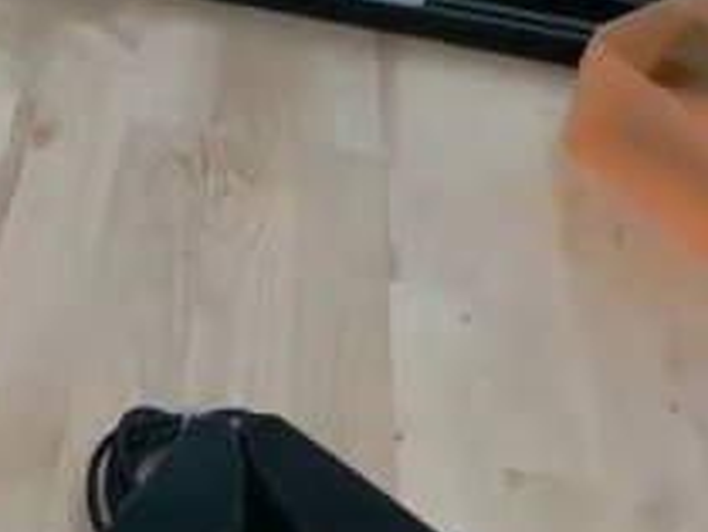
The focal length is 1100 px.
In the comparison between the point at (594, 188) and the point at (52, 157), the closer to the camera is the point at (52, 157).
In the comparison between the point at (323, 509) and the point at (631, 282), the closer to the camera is the point at (323, 509).
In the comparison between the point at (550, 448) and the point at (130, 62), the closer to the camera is the point at (550, 448).
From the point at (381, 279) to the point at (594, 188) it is 158mm.
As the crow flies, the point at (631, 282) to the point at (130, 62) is 289mm.
